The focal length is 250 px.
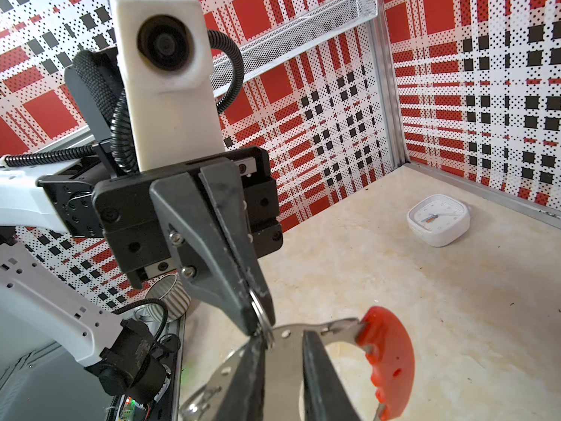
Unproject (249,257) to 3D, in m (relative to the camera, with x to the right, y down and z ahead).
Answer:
(-0.013, 0.018, 0.103)

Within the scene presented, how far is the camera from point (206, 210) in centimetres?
11.7

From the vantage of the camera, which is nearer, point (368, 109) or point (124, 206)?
point (124, 206)

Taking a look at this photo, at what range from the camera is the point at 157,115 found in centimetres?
12.6

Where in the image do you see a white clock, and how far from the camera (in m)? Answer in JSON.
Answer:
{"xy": [437, 220], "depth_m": 0.480}

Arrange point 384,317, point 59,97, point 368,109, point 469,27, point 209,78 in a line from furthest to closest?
point 368,109, point 59,97, point 469,27, point 209,78, point 384,317

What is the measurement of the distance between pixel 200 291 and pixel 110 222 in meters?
0.06

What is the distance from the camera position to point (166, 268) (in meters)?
0.16

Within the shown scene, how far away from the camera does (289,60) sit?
62.2 cm

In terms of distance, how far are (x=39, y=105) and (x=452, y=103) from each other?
0.89 meters

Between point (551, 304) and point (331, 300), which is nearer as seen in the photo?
point (551, 304)

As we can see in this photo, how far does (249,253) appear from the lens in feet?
0.34

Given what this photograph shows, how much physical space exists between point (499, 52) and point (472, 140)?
18.0cm

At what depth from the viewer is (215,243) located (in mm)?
106

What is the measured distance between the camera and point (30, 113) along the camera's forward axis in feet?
1.74

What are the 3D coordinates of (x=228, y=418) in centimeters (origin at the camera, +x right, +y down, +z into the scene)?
(-1.2, 4.5, 5.9)

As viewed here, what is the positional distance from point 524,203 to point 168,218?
64.6 centimetres

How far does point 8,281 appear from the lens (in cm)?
32.3
